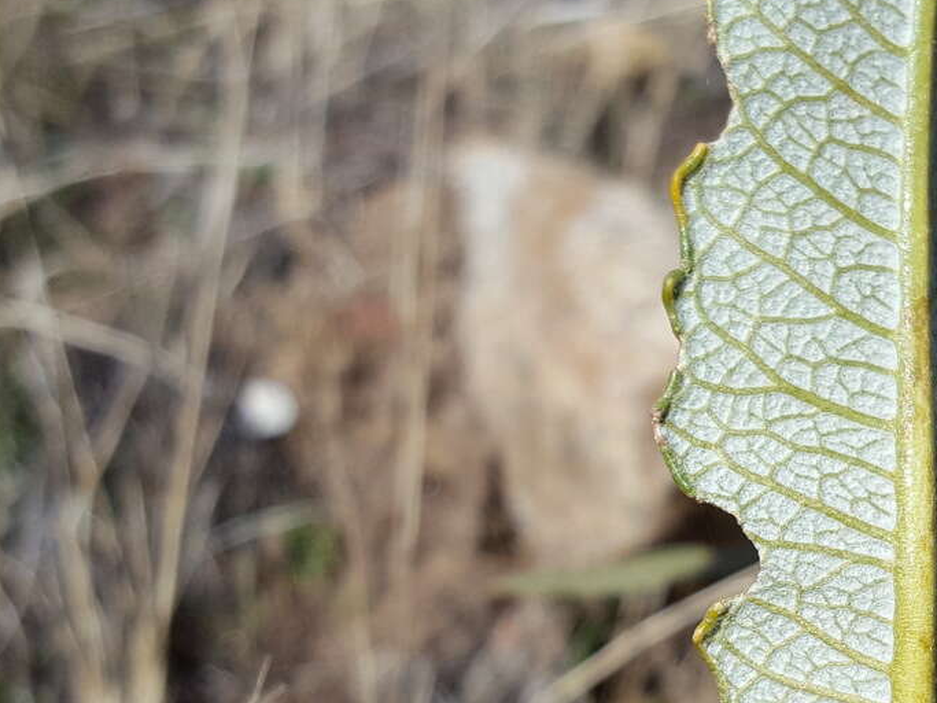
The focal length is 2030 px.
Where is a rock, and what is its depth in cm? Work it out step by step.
Position in the image: (567, 349)
Opposite edges: (534, 153), (596, 558)
Size in pixels = sqrt((596 - 534)^2 + (558 - 153)^2) = 410 px
Physical size ≈ 17.4 cm
Depth = focal length * physical size / size in pixels = 2030 * 17.4 / 410 = 86.2 cm
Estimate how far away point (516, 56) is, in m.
1.003
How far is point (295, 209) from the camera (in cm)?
84.3
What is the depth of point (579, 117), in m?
1.006
